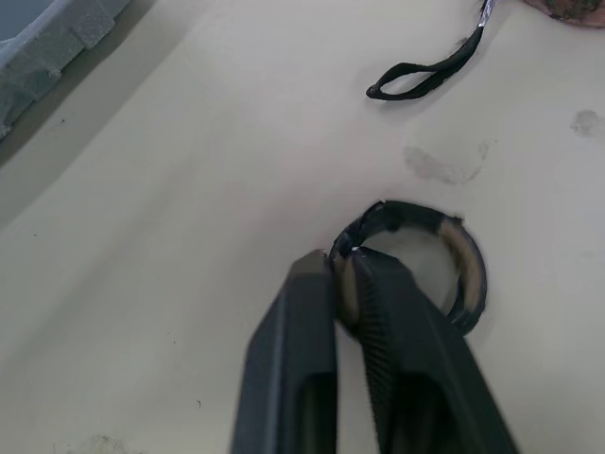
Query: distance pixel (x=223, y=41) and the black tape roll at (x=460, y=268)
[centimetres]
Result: Estimated: 11.3 cm.
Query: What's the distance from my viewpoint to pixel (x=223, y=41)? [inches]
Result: It's about 5.3 in away.
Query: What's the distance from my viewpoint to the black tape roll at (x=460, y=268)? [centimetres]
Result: I'd say 9.8 cm.
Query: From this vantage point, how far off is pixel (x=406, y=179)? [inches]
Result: Roughly 4.5 in.
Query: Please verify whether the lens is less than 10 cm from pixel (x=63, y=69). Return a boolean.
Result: false
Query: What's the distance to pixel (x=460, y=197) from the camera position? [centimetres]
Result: Pixel (x=460, y=197) sits about 11.1 cm away.
